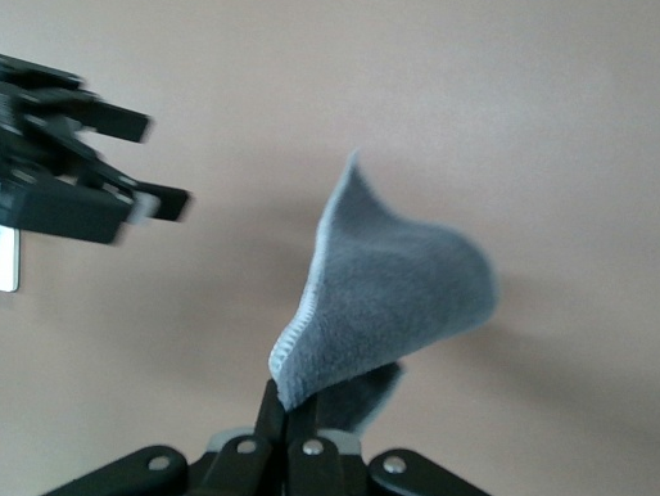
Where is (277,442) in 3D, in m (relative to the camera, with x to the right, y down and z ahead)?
(-0.013, 0.049, 0.126)

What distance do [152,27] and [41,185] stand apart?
476 mm

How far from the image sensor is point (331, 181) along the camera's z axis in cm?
58.0

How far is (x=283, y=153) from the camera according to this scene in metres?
0.60

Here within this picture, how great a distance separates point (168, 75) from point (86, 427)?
543mm

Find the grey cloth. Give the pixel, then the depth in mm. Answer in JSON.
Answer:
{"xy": [389, 292], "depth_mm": 172}

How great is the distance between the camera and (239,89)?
0.62m

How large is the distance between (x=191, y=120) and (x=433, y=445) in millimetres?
498

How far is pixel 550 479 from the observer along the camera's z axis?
509 millimetres

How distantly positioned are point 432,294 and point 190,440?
606 mm

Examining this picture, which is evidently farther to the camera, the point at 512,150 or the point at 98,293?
the point at 98,293

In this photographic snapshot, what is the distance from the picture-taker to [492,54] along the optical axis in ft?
1.65

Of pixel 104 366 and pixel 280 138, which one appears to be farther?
pixel 104 366

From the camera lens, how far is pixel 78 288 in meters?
0.76

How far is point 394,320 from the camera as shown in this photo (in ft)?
0.55

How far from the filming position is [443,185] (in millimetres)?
530

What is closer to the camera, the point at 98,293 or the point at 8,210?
the point at 8,210

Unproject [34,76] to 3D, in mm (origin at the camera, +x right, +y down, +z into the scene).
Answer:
(-206, -119, 337)
